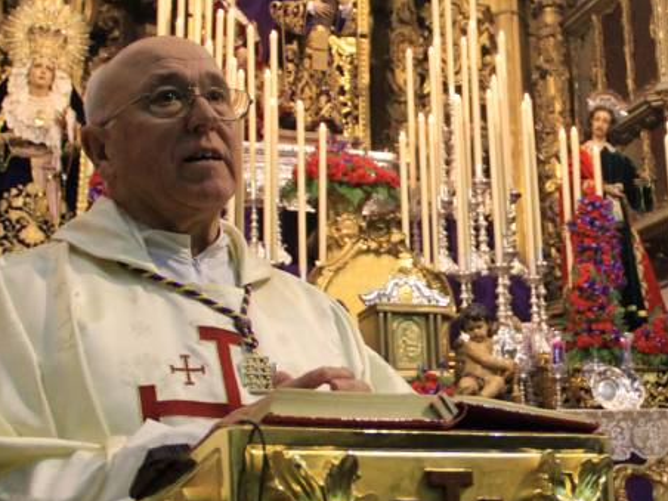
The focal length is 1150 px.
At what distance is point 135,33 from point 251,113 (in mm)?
2631

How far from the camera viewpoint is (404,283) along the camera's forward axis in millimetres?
6037

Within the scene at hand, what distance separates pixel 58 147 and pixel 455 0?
3676mm

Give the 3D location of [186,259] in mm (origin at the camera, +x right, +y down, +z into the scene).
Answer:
(-300, 18, 2345)

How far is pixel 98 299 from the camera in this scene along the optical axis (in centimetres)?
214

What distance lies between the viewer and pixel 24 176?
8.12 metres

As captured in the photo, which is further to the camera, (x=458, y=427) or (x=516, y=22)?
(x=516, y=22)

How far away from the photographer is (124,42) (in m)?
9.36

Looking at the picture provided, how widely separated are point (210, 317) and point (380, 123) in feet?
25.6

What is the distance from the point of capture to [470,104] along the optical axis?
7.66m

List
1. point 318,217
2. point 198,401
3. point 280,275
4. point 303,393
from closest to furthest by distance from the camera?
point 303,393
point 198,401
point 280,275
point 318,217

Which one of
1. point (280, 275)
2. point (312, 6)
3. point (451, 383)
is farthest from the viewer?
point (312, 6)

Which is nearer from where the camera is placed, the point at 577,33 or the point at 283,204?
the point at 283,204

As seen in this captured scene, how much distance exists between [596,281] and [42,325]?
13.6 feet

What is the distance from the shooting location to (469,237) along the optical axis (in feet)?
20.5

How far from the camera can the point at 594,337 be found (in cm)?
568

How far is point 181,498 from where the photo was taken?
1464mm

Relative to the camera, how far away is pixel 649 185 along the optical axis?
29.1 ft

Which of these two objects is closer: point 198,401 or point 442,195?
point 198,401

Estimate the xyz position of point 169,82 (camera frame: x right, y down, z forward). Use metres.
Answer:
(-0.32, -0.33, 2.22)

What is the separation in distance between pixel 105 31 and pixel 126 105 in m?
7.37

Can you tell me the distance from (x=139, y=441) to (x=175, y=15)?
282 inches

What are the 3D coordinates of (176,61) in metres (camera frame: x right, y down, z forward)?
(-0.31, -0.37, 2.24)
